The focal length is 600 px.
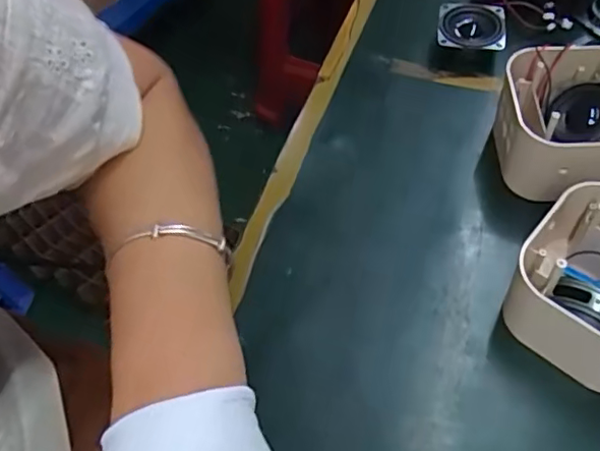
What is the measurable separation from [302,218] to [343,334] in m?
0.092

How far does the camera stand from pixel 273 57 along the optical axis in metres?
1.297

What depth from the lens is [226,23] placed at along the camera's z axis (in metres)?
1.318

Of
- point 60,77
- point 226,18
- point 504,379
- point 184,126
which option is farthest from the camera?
point 226,18

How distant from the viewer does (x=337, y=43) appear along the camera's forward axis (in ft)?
1.616

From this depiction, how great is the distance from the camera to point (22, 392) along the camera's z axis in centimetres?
40.2

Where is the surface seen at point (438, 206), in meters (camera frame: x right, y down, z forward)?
(0.092, -0.013, 0.386)

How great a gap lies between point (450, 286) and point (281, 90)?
1014 millimetres

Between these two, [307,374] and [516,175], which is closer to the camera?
[307,374]

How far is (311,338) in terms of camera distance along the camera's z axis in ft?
1.143

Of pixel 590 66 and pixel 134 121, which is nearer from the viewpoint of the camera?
pixel 134 121

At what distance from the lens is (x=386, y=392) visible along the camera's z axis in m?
0.328

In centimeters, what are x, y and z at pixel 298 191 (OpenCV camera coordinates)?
(0.0, -2.4, 41.8)

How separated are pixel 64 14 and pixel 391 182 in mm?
211

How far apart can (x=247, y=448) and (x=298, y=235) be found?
0.162 metres

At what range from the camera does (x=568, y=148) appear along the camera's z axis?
344mm

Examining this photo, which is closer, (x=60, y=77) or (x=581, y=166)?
(x=60, y=77)

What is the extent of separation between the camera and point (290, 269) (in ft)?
1.247

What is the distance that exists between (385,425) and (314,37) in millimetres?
1058

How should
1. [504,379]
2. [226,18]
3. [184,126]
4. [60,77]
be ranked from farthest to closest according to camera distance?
[226,18]
[184,126]
[504,379]
[60,77]

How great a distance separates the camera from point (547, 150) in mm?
349

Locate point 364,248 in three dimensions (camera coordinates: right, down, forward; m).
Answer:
(0.042, 0.015, 0.374)

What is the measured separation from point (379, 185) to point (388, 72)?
0.354 feet
